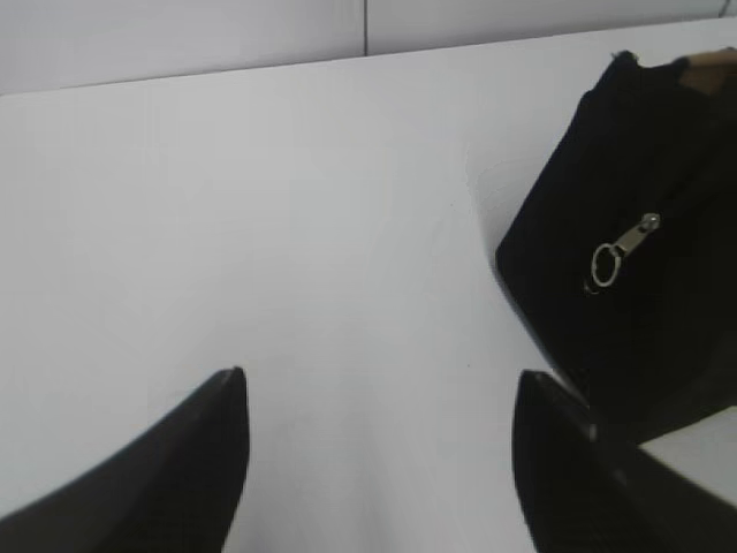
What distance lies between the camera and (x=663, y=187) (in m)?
0.26

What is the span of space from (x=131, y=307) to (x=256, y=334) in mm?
96

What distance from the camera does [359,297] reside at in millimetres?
404

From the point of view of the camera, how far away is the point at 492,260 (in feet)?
1.37

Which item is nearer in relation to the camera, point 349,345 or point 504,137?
point 349,345

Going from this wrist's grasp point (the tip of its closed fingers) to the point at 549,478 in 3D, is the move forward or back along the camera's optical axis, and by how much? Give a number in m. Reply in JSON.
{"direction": "back", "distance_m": 0.022}

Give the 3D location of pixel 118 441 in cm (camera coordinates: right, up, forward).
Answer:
(-15.3, -11.3, 34.9)

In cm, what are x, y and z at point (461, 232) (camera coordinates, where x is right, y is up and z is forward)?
(7.1, 2.0, 43.5)

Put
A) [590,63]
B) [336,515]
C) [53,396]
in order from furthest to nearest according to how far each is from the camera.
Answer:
[590,63], [53,396], [336,515]

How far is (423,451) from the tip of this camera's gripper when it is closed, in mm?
233

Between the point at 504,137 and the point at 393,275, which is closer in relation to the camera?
the point at 393,275

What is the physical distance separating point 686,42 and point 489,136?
24.5 centimetres

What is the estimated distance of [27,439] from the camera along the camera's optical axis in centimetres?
35.3

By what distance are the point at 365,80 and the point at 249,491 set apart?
0.39 m

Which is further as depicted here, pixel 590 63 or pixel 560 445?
pixel 590 63

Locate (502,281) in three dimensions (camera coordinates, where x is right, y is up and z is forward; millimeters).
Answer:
(96, -17, 406)

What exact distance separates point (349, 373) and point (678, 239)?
0.21 metres

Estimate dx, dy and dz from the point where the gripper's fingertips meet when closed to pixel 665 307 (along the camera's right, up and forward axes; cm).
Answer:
(14.0, 1.2, 15.4)

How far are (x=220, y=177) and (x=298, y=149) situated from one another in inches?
2.85

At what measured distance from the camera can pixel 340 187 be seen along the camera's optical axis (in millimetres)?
471

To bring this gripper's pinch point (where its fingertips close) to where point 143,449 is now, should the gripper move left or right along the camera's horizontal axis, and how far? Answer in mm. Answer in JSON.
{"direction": "left", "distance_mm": 36}

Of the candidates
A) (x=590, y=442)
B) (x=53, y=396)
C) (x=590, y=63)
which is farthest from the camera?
(x=590, y=63)

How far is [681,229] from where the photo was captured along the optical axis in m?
0.26

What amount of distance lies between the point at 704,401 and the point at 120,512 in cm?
31.7

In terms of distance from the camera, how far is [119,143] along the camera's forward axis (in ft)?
1.70

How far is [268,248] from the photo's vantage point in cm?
43.6

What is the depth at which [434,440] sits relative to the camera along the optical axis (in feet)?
1.11
